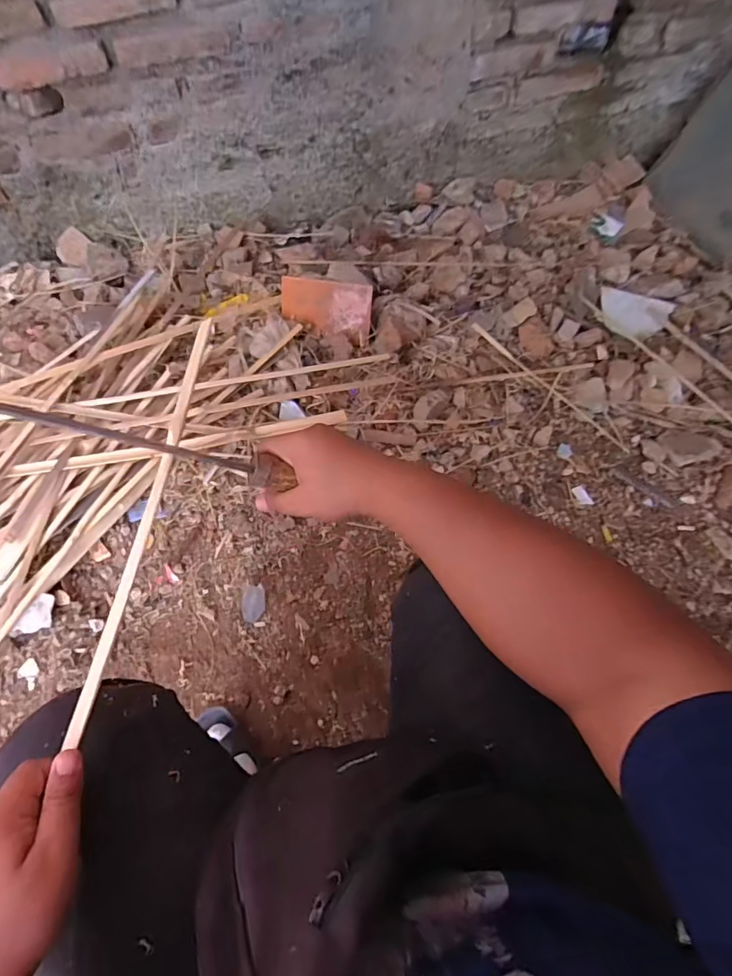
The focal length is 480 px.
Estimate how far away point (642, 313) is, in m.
1.105
